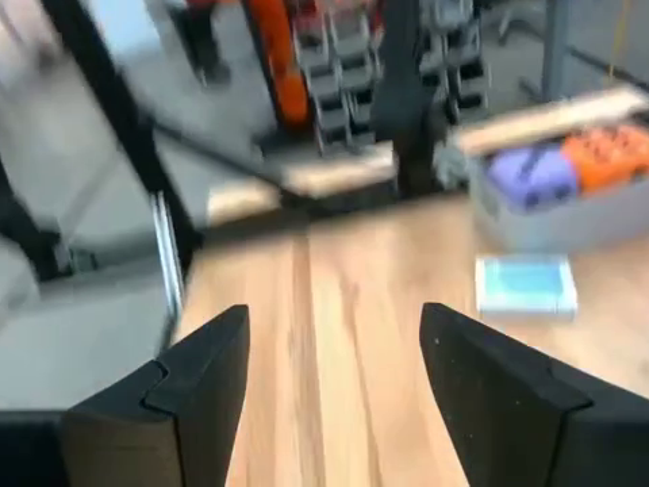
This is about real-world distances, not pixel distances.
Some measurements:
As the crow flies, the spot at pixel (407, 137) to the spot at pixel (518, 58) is 3.059 m.
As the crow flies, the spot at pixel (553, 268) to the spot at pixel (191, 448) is 0.490 m.
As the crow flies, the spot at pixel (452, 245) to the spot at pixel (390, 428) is 0.260 m.
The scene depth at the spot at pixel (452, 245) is 0.570 m.
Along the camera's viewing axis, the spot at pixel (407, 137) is 0.600 m out.
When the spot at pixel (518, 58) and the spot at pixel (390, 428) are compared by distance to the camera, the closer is the spot at pixel (390, 428).
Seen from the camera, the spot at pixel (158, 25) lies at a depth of 4.874 m.
